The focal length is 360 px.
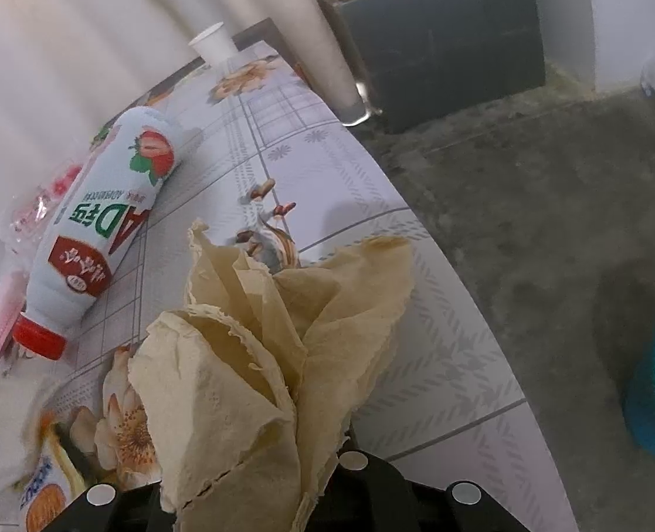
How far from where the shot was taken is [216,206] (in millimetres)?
208

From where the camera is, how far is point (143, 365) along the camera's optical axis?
7.2 cm

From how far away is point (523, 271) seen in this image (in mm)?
608

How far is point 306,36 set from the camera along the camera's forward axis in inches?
30.58

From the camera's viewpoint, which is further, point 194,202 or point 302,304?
point 194,202

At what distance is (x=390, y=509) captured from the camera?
5.8cm

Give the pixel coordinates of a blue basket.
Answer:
(652,419)

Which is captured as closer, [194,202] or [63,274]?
[63,274]

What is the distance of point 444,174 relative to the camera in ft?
2.648

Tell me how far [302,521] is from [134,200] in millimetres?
212

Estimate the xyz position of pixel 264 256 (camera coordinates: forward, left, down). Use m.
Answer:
(0.167, 0.030, -0.005)

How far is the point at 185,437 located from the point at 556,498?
105 millimetres

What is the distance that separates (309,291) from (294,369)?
25mm

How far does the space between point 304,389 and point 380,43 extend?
860 millimetres

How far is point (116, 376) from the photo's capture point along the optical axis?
0.161 meters

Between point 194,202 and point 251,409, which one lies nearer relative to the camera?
point 251,409

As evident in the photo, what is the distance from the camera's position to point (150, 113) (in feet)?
0.696

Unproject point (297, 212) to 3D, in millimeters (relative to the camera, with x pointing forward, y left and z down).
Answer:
(176, 15, -27)
